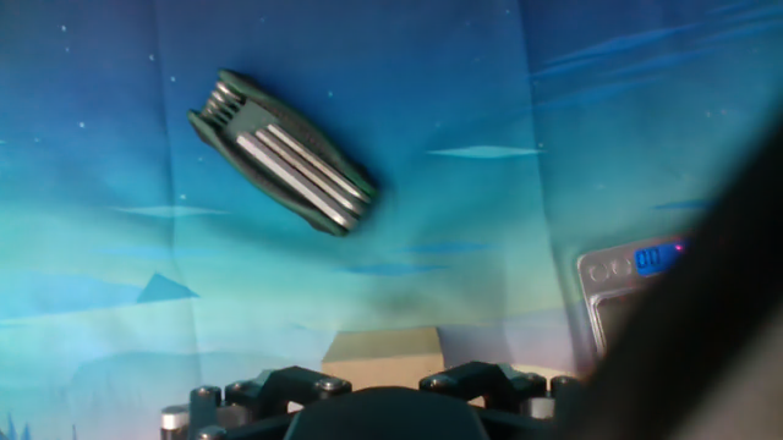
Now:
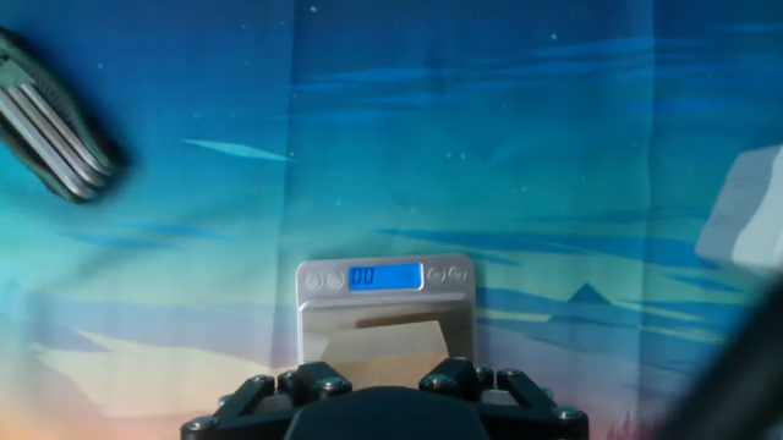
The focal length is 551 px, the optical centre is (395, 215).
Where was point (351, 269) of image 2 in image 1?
[635, 253]
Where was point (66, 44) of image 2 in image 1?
[293, 78]
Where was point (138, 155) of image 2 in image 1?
[386, 176]
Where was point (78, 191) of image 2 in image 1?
[345, 222]
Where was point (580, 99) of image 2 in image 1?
out of view
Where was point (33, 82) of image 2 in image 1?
[277, 121]
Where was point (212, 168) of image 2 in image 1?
[462, 175]
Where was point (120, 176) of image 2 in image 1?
[376, 201]
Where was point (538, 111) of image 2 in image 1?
out of view
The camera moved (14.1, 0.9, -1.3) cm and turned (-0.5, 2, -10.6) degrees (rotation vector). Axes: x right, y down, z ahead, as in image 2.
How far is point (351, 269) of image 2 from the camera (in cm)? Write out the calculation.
Match in image 1: (635, 253)
Lens distortion: small
With the camera's turn undone = (635, 253) rotated by (0.5, -2, 10.6) degrees = (602, 289)
Parallax in x = 602 - 351 = 251 px
Pixels from centre = 602 - 395 = 207 px
Depth = (focal length × move right - pixels from centre × move ahead) / parallax = (551 × 14.1 - 207 × (-1.3)) / 251 = (7769.1 - (-269.1)) / 251 = 8038.2 / 251 = 32.0 cm
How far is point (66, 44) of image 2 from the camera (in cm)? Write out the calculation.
Match in image 1: (293, 78)
Lens distortion: small
With the camera's turn undone = (293, 78) rotated by (0.5, -2, 10.6) degrees = (301, 54)
Parallax in x = 301 - 66 = 235 px
Pixels from centre = 301 - 395 = -94 px
Depth = (focal length × move right - pixels from centre × move ahead) / parallax = (551 × 14.1 - (-94) × (-1.3)) / 235 = (7769.1 - 122.2) / 235 = 7646.9 / 235 = 32.5 cm
